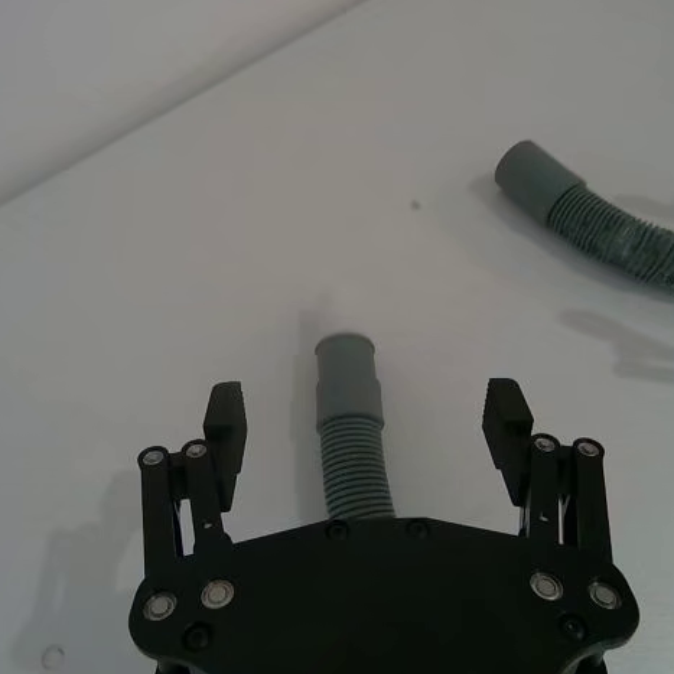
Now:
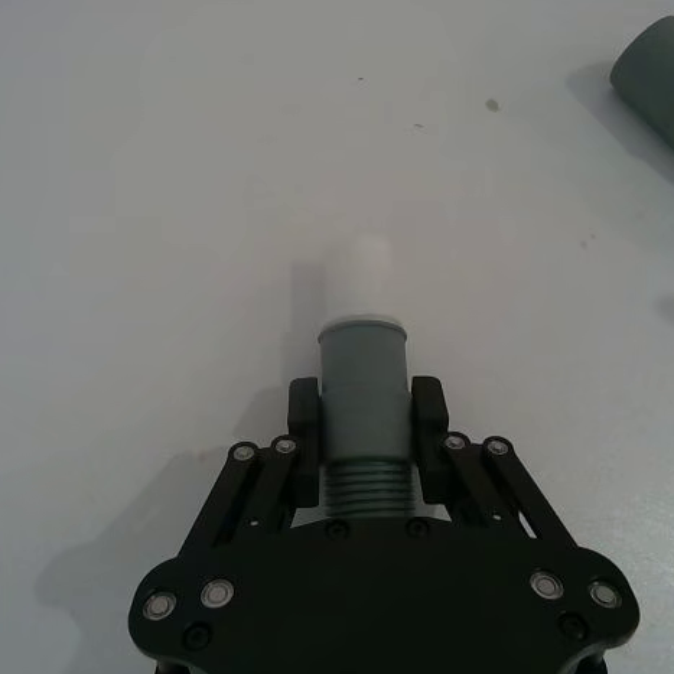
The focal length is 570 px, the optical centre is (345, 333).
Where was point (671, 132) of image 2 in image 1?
[538, 213]
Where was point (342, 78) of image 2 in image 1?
[308, 193]
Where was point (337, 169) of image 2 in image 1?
[301, 248]
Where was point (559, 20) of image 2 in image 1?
[463, 147]
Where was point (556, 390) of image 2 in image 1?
[446, 381]
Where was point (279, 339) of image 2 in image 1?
[258, 351]
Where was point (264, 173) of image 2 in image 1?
[254, 252]
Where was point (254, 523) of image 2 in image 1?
on the gripper
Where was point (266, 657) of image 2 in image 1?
on the gripper
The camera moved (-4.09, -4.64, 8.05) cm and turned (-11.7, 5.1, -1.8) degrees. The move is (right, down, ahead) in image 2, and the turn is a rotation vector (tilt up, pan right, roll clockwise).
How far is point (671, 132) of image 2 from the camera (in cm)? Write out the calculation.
Same point in image 1: (538, 213)
Lens distortion: small
Without the rotation = (538, 213) rotated by (11.7, -5.1, 1.8) degrees = (499, 95)
Disparity in x = 499 - 671 = -172 px
Pixels from centre = 499 - 345 = 154 px
Depth = (focal length × move right - pixels from centre × move ahead) / disparity = (570 × (-4.09) - 154 × 8.05) / (-172) = (-2331.3 - 1239.7) / (-172) = -3571 / (-172) = 20.8 cm
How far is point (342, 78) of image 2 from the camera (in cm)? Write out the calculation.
Same point in image 1: (308, 193)
Lens distortion: small
Without the rotation = (308, 193) rotated by (11.7, -5.1, 1.8) degrees = (258, 57)
Disparity in x = 258 - 342 = -84 px
Pixels from centre = 258 - 345 = -87 px
Depth = (focal length × move right - pixels from centre × move ahead) / disparity = (570 × (-4.09) - (-87) × 8.05) / (-84) = (-2331.3 - (-700.35)) / (-84) = -1630.95 / (-84) = 19.4 cm
